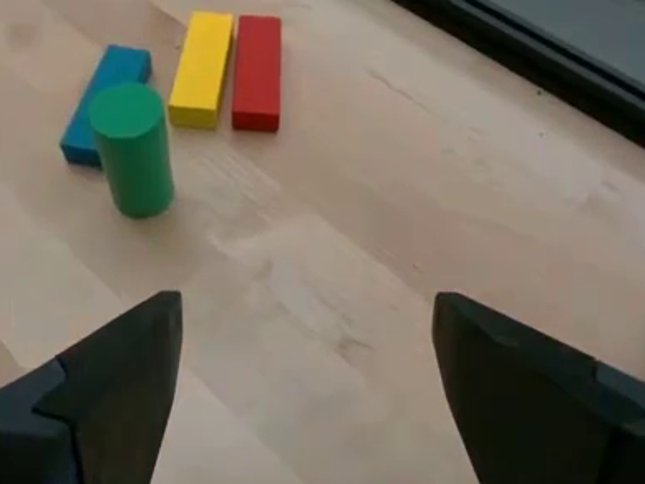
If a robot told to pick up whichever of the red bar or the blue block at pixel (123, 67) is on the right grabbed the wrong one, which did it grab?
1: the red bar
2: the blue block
2
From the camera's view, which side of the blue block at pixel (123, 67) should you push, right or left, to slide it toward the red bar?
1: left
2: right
1
